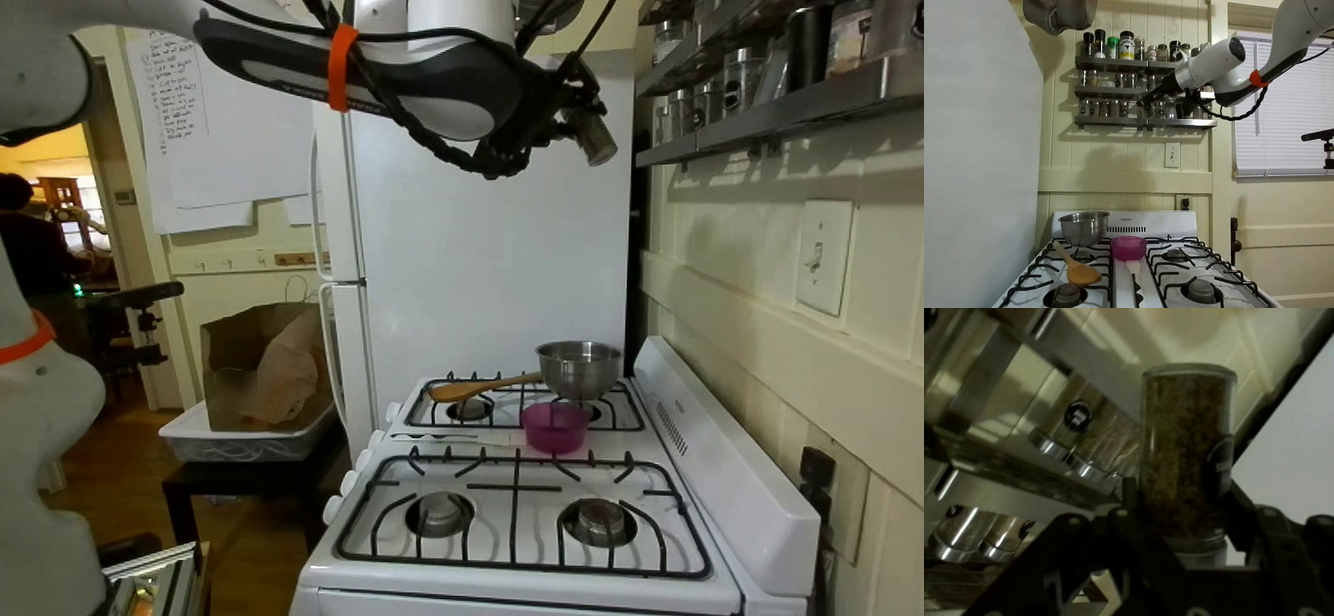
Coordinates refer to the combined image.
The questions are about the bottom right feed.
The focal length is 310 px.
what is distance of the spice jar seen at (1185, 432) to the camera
13.4 centimeters
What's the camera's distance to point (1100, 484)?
45.7 centimeters
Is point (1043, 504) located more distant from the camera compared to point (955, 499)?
Yes
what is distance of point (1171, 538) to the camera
13.9 centimeters
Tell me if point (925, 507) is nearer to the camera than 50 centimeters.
Yes
